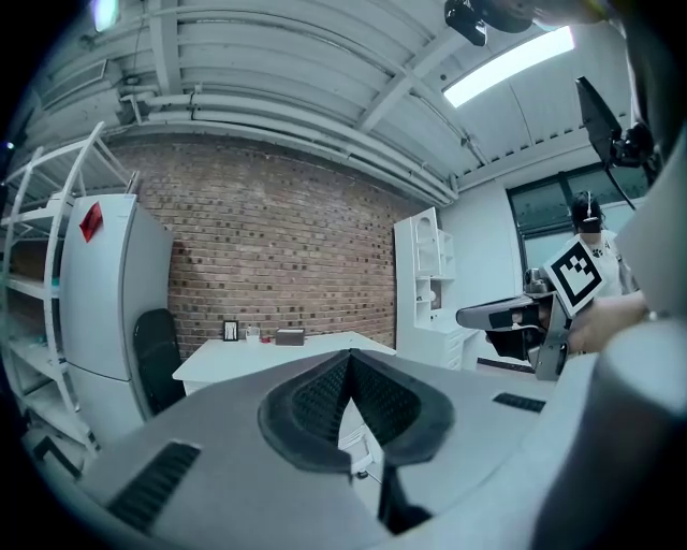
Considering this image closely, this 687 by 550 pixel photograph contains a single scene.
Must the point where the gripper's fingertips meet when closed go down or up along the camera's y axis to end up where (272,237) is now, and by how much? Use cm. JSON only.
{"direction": "up", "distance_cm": 32.8}

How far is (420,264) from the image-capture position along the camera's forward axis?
1.573 meters

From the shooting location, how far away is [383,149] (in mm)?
1356

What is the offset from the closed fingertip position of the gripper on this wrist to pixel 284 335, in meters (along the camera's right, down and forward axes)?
(-0.429, 0.384, 0.924)

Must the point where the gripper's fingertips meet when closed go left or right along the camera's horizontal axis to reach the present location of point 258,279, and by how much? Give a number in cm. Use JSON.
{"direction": "left", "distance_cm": 68.0}

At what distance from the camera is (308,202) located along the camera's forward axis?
1397 mm

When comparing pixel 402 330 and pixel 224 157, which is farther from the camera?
pixel 402 330

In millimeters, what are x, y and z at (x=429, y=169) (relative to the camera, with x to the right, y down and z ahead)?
(1243, -1535, 2021)

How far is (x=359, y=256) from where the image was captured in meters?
1.608

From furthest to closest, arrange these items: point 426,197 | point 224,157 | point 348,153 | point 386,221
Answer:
1. point 426,197
2. point 386,221
3. point 348,153
4. point 224,157

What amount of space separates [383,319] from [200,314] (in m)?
1.663

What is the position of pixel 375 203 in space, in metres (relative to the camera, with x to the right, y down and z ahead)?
(0.335, -0.799, 1.788)

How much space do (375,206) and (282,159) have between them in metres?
1.095

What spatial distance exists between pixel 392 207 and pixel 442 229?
1.188 m

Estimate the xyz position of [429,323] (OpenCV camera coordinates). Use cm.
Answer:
(88.2, 54.7, 155.9)

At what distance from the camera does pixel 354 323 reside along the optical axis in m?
1.518

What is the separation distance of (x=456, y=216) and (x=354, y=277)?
6.735 ft

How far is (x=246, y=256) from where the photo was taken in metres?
1.118

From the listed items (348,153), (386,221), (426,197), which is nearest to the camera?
(348,153)

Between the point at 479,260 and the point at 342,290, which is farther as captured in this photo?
the point at 479,260

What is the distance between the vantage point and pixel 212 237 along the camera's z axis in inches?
39.21

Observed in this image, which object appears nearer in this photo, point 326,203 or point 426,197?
point 326,203

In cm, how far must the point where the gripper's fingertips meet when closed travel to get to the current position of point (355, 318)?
147.8

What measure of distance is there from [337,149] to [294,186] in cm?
59.3

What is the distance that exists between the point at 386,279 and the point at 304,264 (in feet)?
3.016

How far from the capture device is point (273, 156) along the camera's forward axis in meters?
1.256

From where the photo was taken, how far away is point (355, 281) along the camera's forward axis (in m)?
1.563
